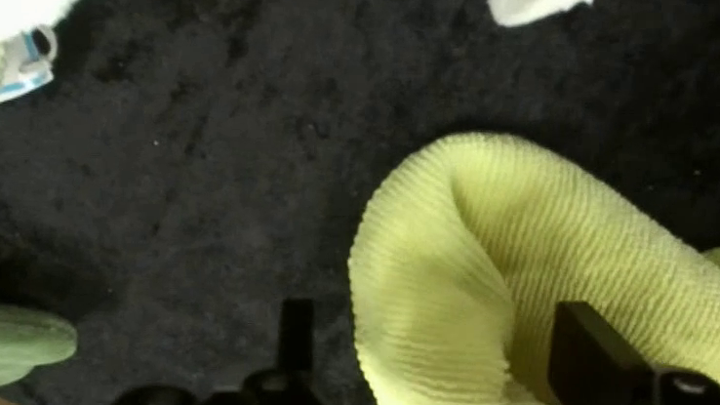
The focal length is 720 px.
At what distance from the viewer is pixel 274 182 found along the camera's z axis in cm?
19.3

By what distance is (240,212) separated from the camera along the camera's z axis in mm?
199

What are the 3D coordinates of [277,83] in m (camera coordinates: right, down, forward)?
(-0.021, -0.030, 0.179)

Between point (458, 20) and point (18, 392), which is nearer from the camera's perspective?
point (458, 20)

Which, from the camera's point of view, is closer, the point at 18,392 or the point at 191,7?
the point at 191,7

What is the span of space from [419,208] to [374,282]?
0.021 m

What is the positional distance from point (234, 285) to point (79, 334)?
2.35 inches

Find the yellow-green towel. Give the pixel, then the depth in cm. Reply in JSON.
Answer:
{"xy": [557, 248], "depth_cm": 17.0}

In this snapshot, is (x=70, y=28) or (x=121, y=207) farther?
(x=121, y=207)

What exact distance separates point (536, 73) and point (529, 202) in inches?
1.18

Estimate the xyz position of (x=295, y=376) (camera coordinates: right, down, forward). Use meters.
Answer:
(-0.011, 0.031, 0.124)

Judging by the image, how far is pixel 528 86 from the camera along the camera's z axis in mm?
174

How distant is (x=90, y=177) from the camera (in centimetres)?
19.8

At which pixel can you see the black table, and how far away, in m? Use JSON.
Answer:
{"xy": [224, 182], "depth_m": 0.195}

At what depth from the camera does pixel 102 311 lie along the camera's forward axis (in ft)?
0.729

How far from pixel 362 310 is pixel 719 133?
93 mm

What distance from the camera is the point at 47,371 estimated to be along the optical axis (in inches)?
9.33

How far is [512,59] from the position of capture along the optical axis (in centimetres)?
17.1

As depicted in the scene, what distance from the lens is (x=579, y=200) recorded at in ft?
0.558
